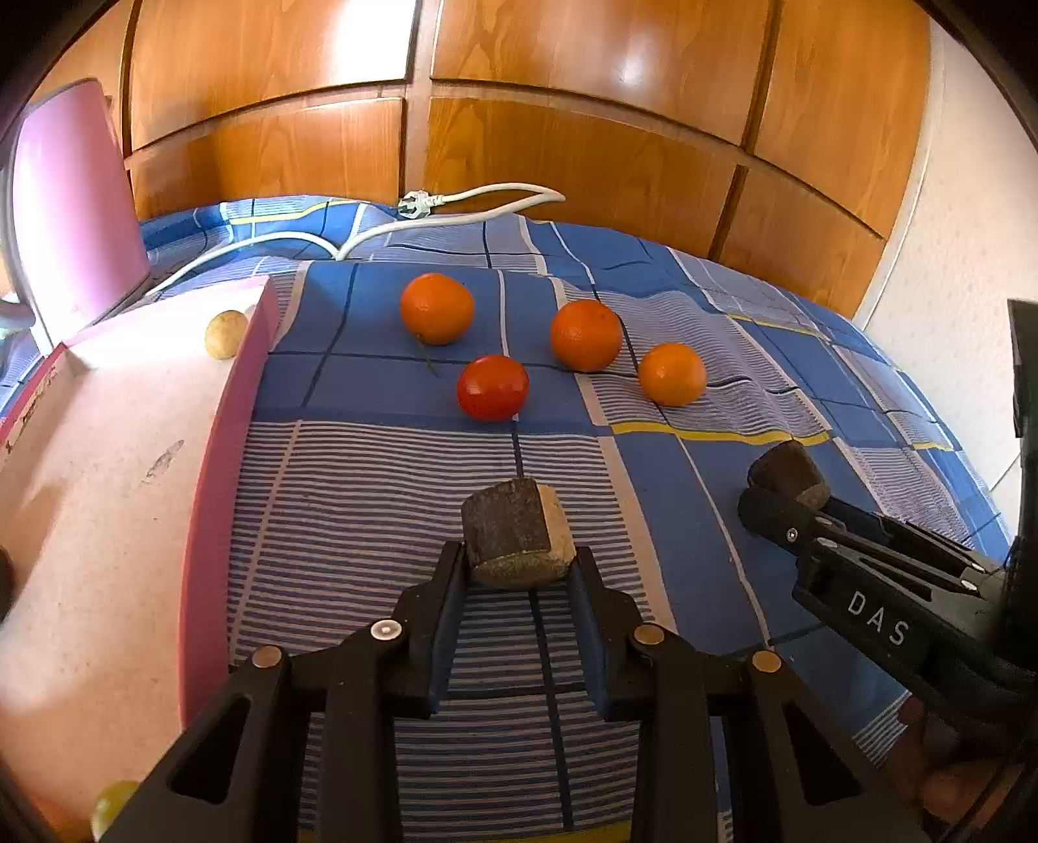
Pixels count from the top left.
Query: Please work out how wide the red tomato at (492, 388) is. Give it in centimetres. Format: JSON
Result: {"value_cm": 3.0}
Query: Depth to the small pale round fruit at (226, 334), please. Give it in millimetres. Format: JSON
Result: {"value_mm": 158}
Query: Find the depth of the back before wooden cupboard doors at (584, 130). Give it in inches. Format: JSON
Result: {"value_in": 12.5}
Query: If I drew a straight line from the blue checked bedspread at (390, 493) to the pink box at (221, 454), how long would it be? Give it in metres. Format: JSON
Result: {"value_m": 0.063}
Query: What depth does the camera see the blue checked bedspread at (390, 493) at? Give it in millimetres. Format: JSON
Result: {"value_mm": 136}
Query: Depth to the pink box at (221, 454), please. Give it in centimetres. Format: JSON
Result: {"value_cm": 10.6}
